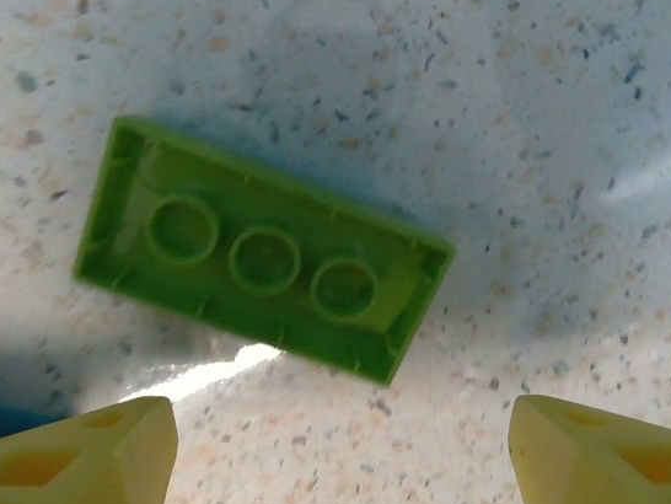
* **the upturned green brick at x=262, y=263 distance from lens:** 3.7 inches.
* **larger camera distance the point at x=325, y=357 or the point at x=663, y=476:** The point at x=325, y=357.
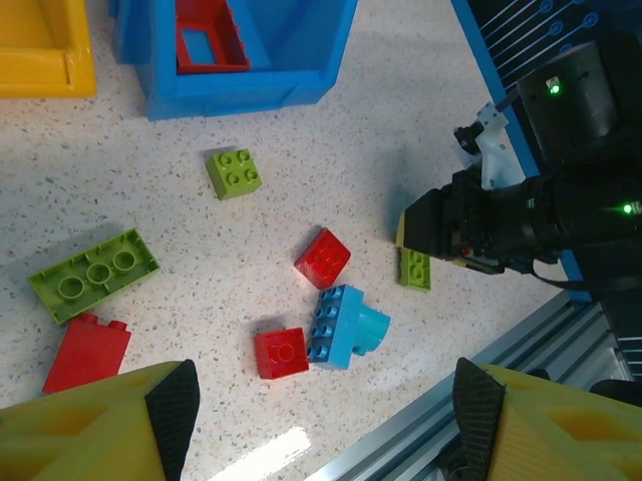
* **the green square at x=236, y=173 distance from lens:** 11.8 inches.
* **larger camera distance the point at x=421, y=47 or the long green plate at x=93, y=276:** The point at x=421, y=47.
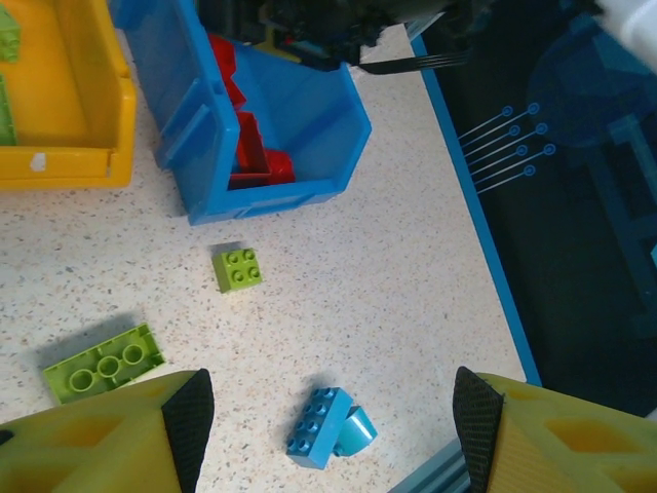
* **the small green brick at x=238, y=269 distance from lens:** 13.2 inches.
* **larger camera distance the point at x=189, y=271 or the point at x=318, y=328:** The point at x=318, y=328.
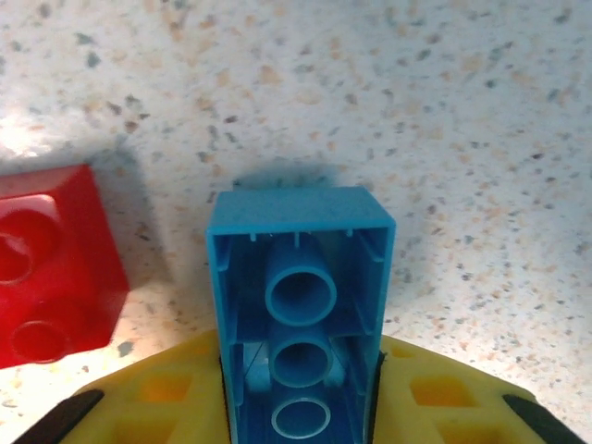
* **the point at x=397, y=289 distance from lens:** 4.0 inches.
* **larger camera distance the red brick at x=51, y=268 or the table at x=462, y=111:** The table.
